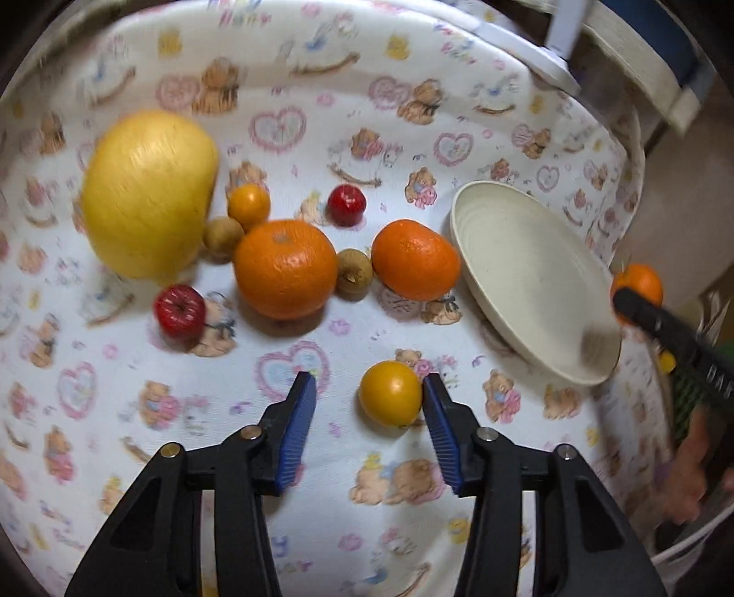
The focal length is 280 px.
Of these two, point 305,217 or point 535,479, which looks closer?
point 535,479

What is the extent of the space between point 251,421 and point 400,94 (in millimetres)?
206

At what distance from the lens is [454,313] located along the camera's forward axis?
6.74 inches

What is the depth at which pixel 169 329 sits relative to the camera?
107mm

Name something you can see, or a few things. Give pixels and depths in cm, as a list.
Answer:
- small yellow-orange fruit [390,392]: 10.7 cm

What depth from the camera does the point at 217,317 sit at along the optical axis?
133 mm

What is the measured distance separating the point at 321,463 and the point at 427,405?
0.054m

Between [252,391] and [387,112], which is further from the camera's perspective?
[387,112]

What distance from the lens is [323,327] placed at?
14.6 centimetres

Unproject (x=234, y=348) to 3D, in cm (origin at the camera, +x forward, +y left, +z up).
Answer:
(12.8, 6.5, -2.1)

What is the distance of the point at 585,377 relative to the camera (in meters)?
0.150

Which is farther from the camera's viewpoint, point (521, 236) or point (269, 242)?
point (521, 236)

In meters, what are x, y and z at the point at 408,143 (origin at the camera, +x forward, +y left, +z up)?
(0.179, -0.031, 0.118)

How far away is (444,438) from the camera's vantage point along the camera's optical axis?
0.083 m

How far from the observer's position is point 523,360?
167 millimetres

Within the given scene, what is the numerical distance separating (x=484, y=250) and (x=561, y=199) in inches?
6.18

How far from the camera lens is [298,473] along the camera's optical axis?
0.349ft

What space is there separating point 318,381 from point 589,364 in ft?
0.671
